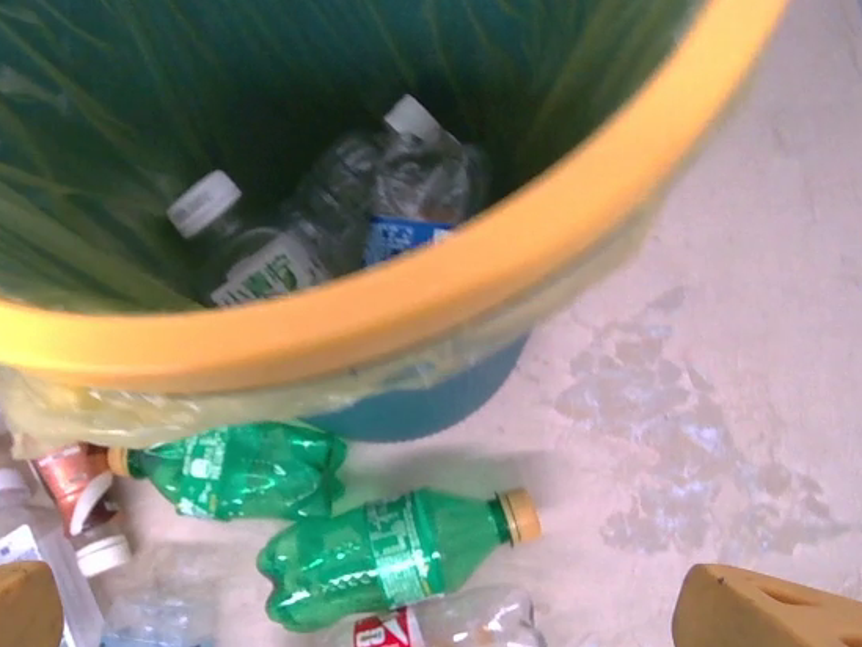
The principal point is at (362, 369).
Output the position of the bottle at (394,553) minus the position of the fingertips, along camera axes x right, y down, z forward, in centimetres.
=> (1.7, 6.5, 23.8)
